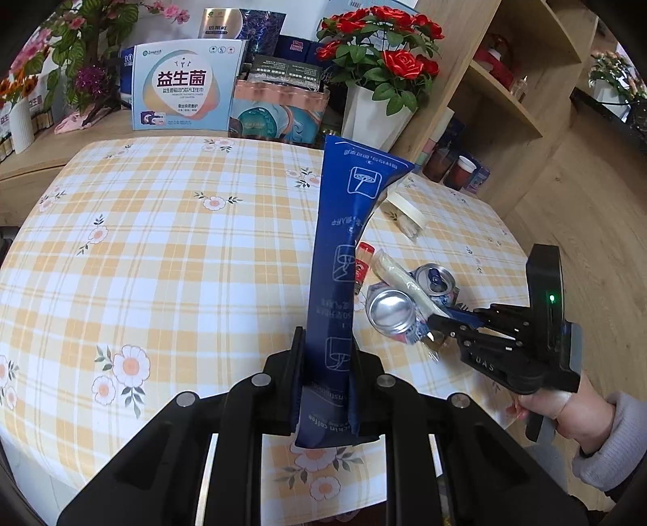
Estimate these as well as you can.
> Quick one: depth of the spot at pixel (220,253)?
Around 25.9 centimeters
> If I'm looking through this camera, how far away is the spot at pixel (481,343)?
Around 18.4 centimeters
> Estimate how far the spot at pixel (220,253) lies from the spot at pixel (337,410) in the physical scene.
Around 22.1 centimeters
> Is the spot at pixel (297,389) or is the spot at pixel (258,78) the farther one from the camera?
The spot at pixel (258,78)
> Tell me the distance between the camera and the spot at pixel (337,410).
Around 8.7 centimeters
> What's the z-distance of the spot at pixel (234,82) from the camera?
Around 37.2 centimeters
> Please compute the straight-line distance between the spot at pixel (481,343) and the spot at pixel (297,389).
Around 18.7 centimeters
